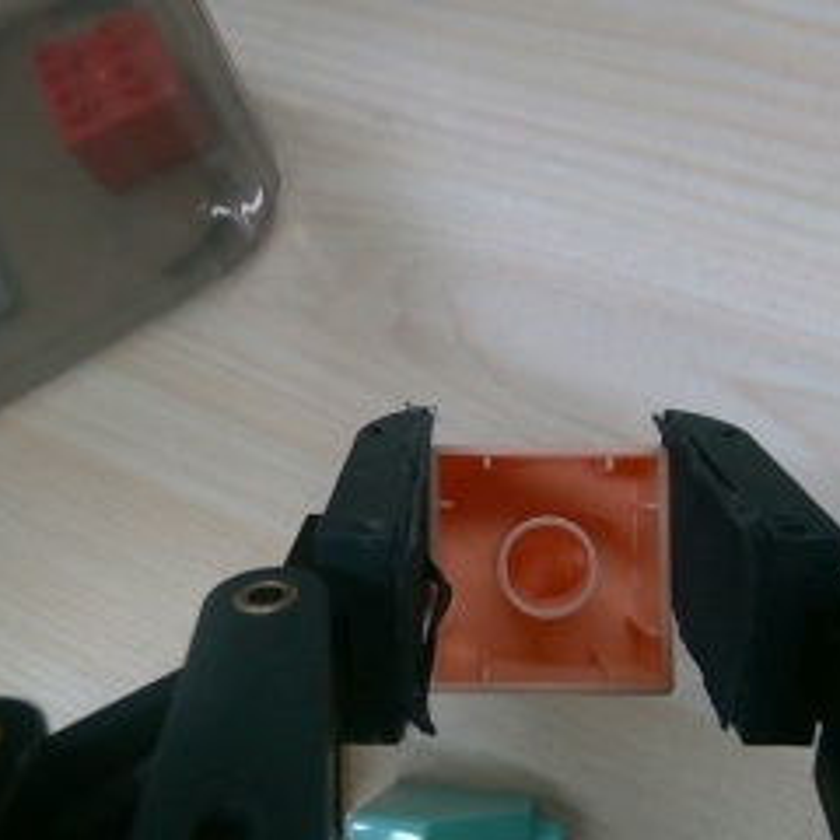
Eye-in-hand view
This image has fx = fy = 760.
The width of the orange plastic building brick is 0.027m.
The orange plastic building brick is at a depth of 0.093m.
